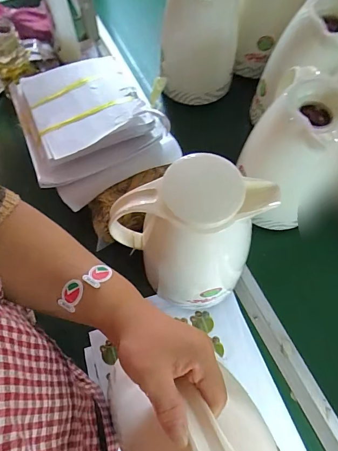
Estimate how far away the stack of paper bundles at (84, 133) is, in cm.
61.2
